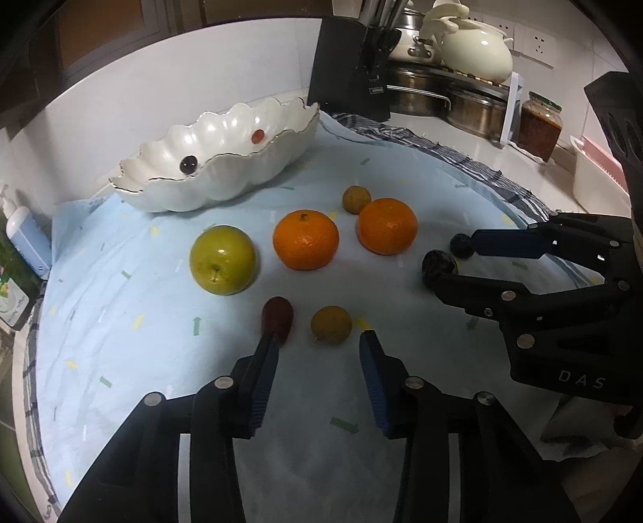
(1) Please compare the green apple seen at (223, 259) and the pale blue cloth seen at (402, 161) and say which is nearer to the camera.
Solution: The green apple
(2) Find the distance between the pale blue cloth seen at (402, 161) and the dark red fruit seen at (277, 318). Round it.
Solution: 9 in
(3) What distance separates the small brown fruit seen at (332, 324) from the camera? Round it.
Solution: 5 in
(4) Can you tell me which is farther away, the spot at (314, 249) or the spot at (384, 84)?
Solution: The spot at (384, 84)
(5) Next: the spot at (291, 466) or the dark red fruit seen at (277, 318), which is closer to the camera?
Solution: The spot at (291, 466)
